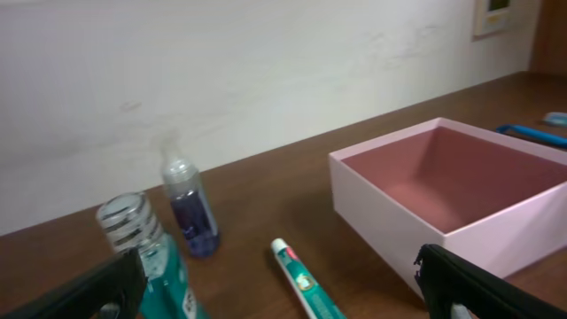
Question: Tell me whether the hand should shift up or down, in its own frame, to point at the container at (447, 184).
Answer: down

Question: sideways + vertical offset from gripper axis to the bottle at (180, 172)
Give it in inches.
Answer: 5 inches left, 4 inches down

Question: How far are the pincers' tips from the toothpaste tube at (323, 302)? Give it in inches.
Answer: 8 inches

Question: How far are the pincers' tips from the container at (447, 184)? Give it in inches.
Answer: 16 inches

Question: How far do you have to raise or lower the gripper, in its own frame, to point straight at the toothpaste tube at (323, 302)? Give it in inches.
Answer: 7 inches down

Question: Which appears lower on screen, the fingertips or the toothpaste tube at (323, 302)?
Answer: the toothpaste tube at (323, 302)

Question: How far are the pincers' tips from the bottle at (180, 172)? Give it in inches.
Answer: 11 inches

